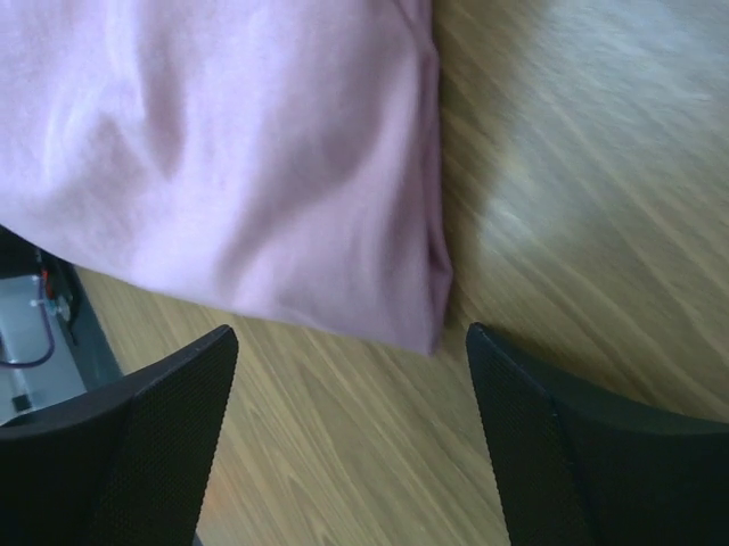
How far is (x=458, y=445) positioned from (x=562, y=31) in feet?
0.45

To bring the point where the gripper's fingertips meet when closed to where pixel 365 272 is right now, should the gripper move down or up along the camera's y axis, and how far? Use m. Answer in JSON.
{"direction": "up", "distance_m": 0.021}

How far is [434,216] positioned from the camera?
14.6 centimetres

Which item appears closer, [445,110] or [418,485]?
[445,110]

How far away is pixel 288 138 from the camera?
13.8 cm

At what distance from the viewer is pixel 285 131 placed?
0.451 ft

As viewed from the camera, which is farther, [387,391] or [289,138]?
[387,391]

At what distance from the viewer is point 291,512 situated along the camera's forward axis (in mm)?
260

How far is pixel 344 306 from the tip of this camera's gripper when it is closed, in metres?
0.01

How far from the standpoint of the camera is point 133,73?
0.501ft

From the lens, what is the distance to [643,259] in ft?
0.37

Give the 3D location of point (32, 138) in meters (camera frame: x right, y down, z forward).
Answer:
(-0.143, -0.059, 0.189)

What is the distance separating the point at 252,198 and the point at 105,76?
7.5 cm

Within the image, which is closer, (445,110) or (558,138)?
(558,138)

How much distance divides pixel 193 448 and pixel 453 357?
9.0 centimetres

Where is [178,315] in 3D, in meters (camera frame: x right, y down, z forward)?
(-0.132, 0.028, 0.310)

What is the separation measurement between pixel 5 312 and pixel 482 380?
0.86m

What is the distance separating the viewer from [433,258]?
14.9cm

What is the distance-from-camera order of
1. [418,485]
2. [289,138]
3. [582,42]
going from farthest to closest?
[418,485]
[289,138]
[582,42]

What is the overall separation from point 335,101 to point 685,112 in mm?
88

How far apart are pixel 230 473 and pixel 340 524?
0.11 m

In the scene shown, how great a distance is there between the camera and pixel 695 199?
104 mm

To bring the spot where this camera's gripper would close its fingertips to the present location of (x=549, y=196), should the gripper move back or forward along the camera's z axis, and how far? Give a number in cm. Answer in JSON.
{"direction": "back", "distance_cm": 2.3}

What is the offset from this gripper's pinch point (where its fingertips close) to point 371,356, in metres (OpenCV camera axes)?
(0.008, 0.014, 0.038)

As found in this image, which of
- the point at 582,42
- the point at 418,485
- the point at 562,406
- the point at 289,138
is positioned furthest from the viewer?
the point at 418,485

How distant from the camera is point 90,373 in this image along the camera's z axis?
493mm

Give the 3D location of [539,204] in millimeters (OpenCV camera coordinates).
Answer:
(49, -21, 128)
